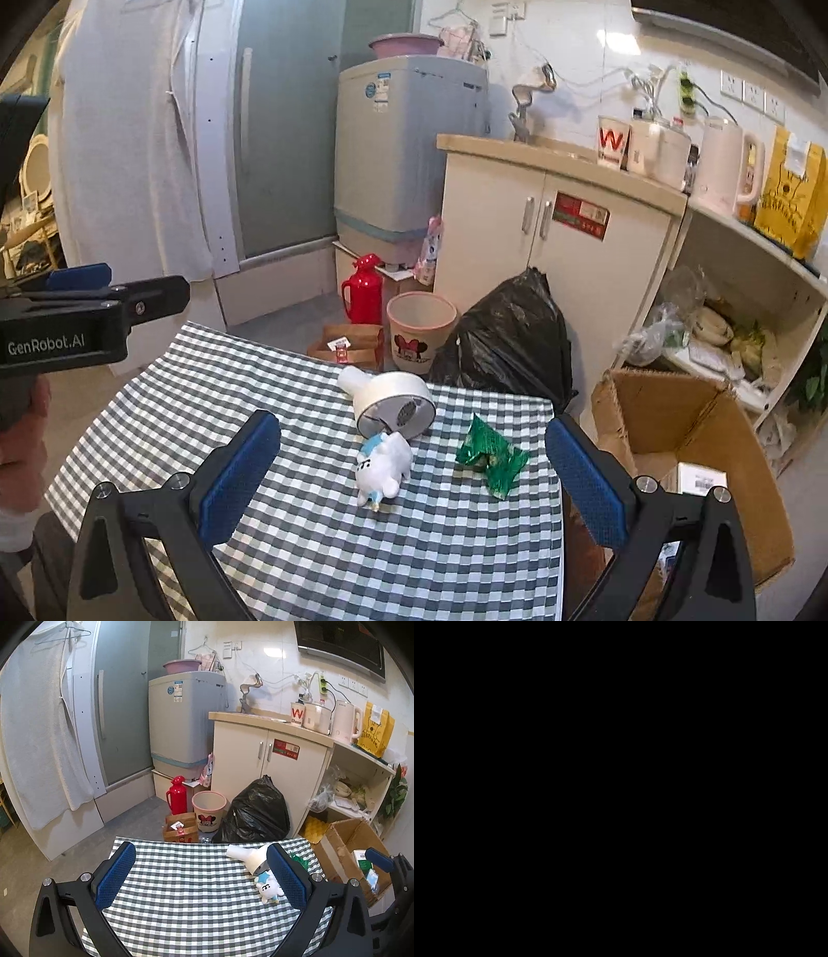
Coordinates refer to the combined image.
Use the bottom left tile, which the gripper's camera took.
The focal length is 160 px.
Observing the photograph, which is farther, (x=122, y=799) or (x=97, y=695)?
(x=122, y=799)

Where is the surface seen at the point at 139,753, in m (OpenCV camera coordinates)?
(-0.515, -0.371, 1.240)

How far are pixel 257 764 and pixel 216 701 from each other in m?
0.568

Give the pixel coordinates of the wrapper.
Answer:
(300, 858)

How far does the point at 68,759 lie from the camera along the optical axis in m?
0.707

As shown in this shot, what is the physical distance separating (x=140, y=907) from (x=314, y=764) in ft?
2.996

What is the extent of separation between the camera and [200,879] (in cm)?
33.0

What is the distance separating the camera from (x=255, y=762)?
88.0 cm

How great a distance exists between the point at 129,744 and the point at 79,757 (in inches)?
17.02

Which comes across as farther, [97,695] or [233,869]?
[97,695]

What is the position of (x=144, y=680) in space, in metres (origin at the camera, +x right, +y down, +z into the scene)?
(-0.451, -0.937, 0.958)

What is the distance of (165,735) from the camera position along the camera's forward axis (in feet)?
3.537

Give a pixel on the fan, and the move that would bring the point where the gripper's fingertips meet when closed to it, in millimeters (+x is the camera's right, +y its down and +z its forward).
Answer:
[248, 858], offset (113, 105, 215)

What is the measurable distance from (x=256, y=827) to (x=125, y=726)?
44.97 inches

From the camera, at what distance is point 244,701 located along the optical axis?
0.982 meters

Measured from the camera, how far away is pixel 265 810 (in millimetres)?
816

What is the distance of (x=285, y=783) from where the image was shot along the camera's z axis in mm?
815

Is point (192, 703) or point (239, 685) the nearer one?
point (192, 703)

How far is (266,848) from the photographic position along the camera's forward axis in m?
0.310
